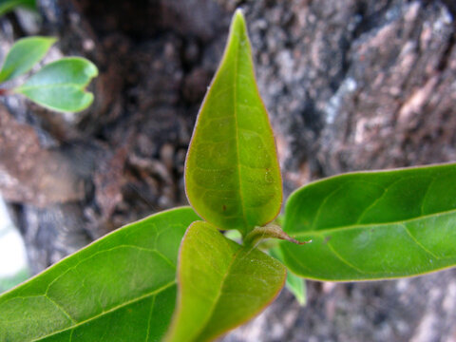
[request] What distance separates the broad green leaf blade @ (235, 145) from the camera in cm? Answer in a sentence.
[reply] Measured from the camera, the broad green leaf blade @ (235, 145) is 8.8 centimetres away.
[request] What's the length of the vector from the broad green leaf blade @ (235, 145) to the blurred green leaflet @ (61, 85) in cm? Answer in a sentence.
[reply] Measured in 3D, the distance from the broad green leaf blade @ (235, 145) to the blurred green leaflet @ (61, 85) is 6.7 centimetres.
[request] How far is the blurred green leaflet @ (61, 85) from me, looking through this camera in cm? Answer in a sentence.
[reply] The blurred green leaflet @ (61, 85) is at a depth of 13.5 centimetres.
